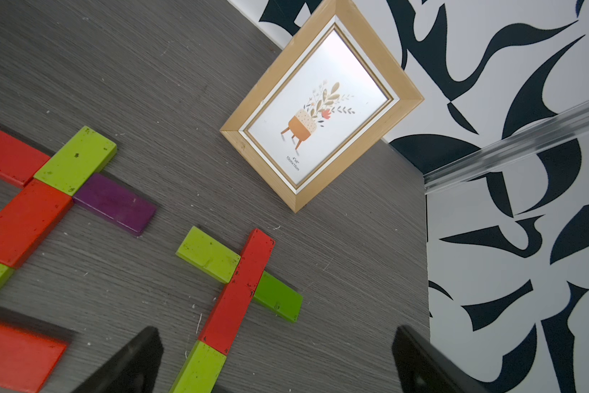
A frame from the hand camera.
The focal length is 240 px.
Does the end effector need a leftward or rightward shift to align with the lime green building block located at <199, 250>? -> left
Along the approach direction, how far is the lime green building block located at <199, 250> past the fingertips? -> about 13.2 cm
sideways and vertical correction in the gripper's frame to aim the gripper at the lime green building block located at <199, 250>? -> left by 8.4 cm, down by 6.3 cm
